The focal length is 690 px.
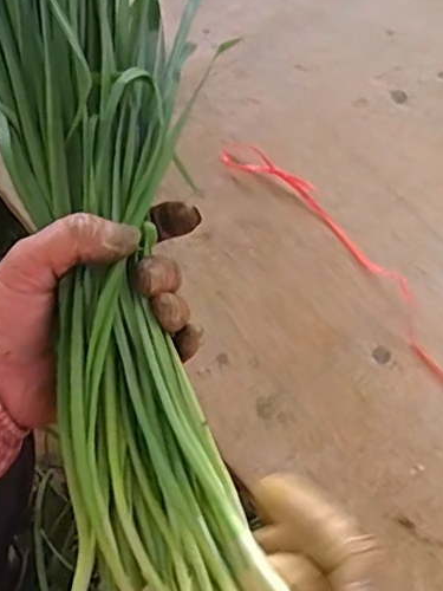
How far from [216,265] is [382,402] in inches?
5.15

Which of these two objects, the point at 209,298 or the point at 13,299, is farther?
the point at 209,298

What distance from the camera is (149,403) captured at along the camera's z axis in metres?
0.285

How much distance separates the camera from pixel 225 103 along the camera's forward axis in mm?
500

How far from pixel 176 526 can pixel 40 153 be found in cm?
17.2

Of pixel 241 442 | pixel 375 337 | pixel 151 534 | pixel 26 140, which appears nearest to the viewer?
pixel 151 534

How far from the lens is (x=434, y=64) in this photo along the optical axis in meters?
0.547

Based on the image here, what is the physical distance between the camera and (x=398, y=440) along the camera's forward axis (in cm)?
42.2

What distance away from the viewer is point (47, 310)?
0.294 m

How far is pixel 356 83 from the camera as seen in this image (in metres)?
0.526

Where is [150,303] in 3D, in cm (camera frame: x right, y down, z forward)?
(-3.2, 0.4, 30.0)

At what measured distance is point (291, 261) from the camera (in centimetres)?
46.2

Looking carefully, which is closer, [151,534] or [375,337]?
[151,534]

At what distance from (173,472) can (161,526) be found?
0.073ft

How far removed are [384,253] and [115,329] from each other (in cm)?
23.5

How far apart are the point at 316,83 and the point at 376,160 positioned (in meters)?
0.073

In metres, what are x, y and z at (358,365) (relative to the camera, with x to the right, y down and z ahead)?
(0.081, 0.045, 0.437)

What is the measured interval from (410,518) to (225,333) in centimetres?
14.9

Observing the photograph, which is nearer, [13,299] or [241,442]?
[13,299]

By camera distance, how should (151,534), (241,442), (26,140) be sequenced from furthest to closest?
(241,442) → (26,140) → (151,534)

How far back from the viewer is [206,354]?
0.422 meters

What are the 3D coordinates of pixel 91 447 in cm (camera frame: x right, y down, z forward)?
(-5.5, 6.4, 28.1)

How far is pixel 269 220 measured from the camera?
0.471 metres
